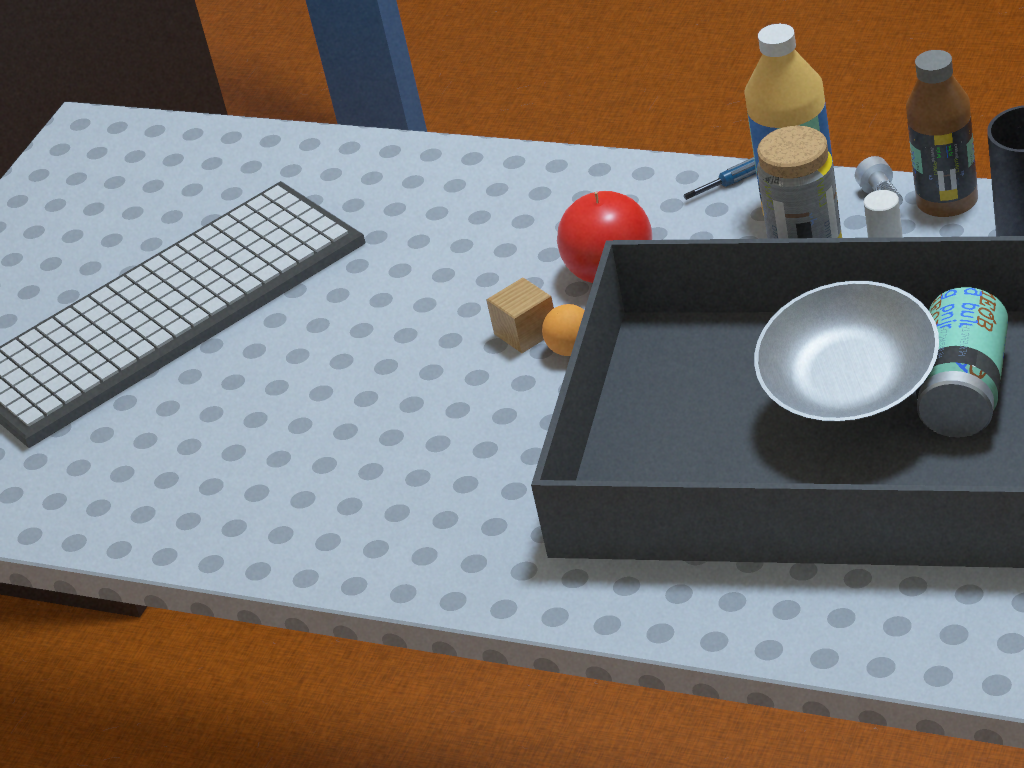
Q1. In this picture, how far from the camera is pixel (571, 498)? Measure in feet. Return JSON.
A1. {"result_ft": 7.0}

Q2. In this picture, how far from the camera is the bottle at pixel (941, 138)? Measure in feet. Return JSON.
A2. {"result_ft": 7.8}

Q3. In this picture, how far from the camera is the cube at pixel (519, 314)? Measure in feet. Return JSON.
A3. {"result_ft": 7.7}

